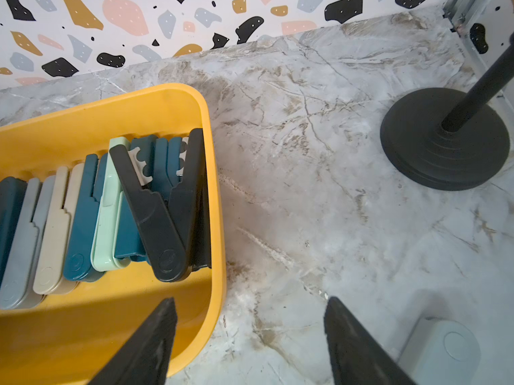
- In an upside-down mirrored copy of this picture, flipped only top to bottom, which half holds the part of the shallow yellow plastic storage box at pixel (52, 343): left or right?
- left
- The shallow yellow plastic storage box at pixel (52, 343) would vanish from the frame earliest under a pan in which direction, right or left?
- right
